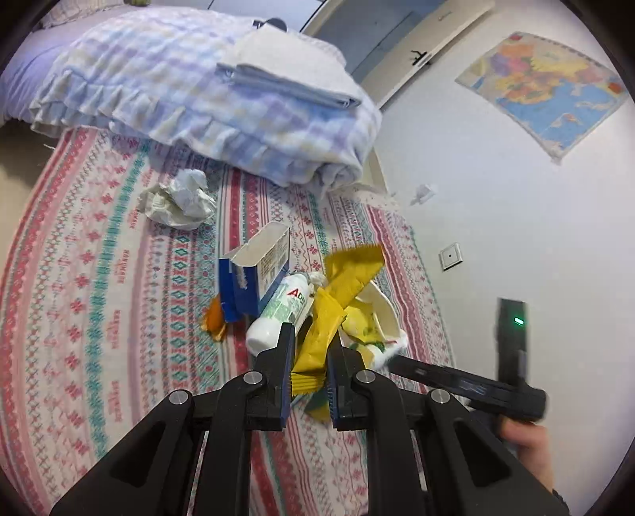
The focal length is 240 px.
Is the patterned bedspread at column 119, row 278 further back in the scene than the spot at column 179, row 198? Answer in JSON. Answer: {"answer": false}
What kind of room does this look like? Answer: It looks like a bedroom.
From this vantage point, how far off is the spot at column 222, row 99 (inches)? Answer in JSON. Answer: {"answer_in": 10.3}
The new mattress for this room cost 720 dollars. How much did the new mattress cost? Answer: The new mattress cost 720 dollars.
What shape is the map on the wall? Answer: Rectangular
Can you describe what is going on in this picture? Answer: A black two-jawed gripper is holding a yellow wrapper above a striped, patterned cloth. A white bottle, a blue and white box and some crumpled material lie nearby. Checked bedding is piled at the back, and a hand holding a black device shows at the right.
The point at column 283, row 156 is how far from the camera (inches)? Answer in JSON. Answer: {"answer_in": 13.1}
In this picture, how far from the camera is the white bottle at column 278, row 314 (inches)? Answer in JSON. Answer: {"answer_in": 8.9}
